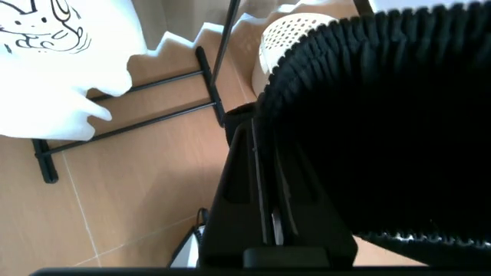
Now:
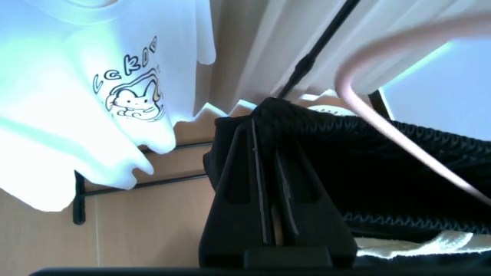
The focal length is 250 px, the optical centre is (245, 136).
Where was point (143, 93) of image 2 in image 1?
[31, 6]
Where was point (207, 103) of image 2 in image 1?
[167, 32]
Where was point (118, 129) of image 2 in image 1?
[18, 65]
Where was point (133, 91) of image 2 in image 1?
[12, 5]
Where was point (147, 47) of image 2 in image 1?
out of view
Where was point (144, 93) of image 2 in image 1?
[33, 8]
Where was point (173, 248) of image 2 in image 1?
[157, 192]
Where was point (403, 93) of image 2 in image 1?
out of view
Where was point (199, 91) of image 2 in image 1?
[149, 15]
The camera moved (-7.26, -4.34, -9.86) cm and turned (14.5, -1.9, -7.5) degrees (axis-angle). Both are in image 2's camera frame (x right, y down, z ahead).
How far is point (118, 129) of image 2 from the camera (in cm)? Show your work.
Same point in image 1: (18, 65)
Lens distortion: too large to triangulate
Depth by eye ~ 53.4 cm
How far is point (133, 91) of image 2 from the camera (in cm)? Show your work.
Same point in image 1: (12, 5)
Lens distortion: small
Corrected for the turn = (12, 5) rotated by (-14.5, 1.9, 7.5) degrees = (62, 56)
Shift in x = 62 - 133 = -71 px
Pixels from centre = 62 - 245 = -183 px
Depth = (focal length * move right - pixels from centre * move ahead) / shift = (250 * (-7.26) - (-183) * (-9.86)) / (-71) = (-1815 - 1804.38) / (-71) = -3619.38 / (-71) = 51.0 cm
